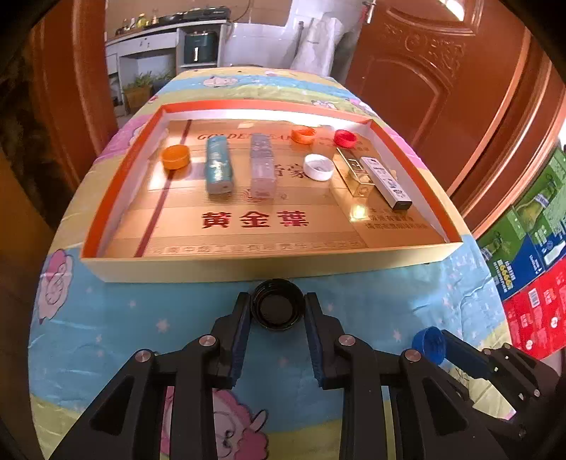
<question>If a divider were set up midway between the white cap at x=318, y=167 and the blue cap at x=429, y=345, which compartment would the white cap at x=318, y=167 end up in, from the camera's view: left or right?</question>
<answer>left</answer>
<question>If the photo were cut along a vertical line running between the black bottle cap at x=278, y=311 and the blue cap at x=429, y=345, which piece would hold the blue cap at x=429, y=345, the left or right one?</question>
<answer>right</answer>
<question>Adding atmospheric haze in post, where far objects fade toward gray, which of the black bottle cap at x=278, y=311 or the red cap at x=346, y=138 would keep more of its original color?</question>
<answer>the black bottle cap</answer>
